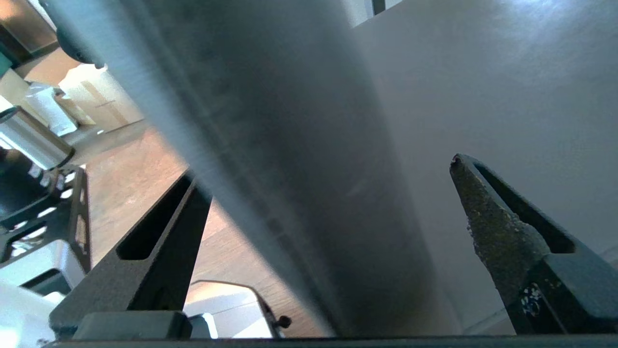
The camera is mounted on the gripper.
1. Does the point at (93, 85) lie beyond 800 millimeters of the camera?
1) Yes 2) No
1
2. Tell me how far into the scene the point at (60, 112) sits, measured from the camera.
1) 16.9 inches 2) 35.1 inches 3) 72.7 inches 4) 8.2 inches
3
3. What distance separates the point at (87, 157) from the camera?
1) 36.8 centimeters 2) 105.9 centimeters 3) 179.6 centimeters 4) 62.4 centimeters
3
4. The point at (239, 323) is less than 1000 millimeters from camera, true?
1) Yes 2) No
1
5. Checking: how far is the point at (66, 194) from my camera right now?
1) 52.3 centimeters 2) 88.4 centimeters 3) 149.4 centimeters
1
